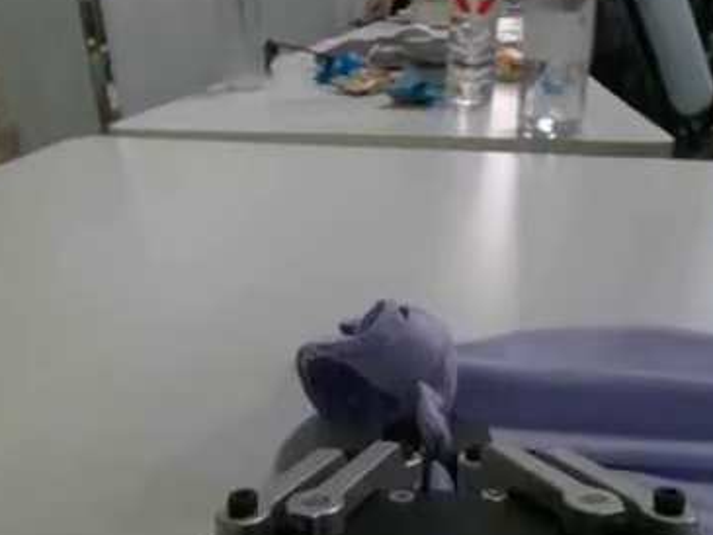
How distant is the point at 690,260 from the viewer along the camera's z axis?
0.352m

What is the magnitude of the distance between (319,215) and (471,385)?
0.688ft

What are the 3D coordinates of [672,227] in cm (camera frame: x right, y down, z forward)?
(20.1, -2.5, 39.6)

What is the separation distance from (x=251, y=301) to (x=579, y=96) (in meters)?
0.456

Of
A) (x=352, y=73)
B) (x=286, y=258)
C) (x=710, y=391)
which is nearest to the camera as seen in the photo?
(x=710, y=391)

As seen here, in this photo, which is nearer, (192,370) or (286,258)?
(192,370)

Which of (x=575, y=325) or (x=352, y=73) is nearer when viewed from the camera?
(x=575, y=325)

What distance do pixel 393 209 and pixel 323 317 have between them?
15.0 centimetres

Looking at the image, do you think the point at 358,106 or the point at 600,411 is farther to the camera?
the point at 358,106

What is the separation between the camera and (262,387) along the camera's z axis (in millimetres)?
270

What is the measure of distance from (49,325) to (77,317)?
0.013 meters

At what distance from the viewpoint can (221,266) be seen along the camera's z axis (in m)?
0.376

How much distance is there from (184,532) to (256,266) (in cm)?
19.0

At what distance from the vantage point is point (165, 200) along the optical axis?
1.571 feet

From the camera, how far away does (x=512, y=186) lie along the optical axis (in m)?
0.484

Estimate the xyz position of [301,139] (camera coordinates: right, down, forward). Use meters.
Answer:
(-0.054, -0.128, 0.656)

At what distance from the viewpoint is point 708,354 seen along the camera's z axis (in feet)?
0.830

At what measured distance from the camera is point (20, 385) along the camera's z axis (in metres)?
0.278

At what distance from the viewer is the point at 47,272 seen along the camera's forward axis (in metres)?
0.377

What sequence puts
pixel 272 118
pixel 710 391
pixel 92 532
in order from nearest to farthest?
pixel 92 532 < pixel 710 391 < pixel 272 118

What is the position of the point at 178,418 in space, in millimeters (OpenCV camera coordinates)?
(-69, 59, 254)

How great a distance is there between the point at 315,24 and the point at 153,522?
13.882ft

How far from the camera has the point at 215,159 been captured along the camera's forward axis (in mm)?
569
